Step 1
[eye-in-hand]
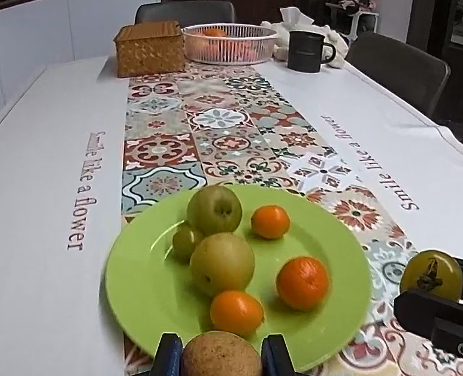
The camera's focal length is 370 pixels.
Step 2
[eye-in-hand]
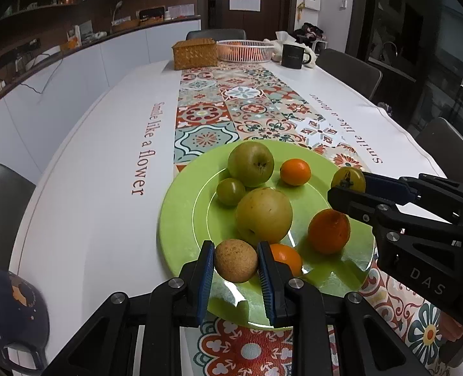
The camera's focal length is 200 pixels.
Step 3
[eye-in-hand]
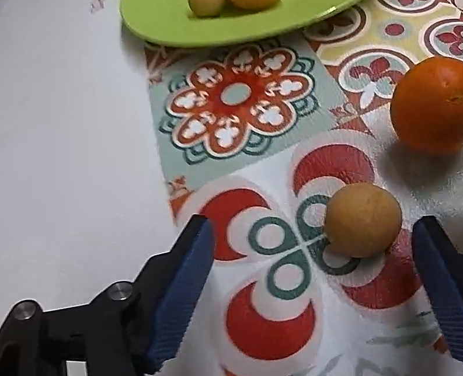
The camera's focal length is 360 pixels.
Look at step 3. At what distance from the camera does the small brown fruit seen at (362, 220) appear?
4.5 inches
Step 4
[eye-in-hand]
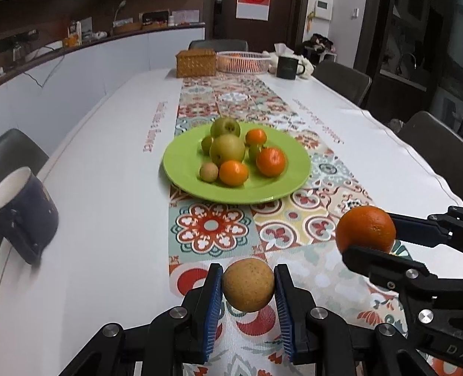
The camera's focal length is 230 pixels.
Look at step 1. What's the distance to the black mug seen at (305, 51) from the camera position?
33.2 inches
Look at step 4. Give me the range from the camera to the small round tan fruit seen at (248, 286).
3.8 inches
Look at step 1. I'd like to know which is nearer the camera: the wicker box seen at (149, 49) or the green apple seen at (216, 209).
The green apple
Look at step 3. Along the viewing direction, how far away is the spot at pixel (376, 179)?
5.6 inches
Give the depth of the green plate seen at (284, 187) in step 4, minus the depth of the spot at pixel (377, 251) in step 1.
-2.2 inches
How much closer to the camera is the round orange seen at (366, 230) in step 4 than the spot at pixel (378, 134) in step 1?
18.2 inches
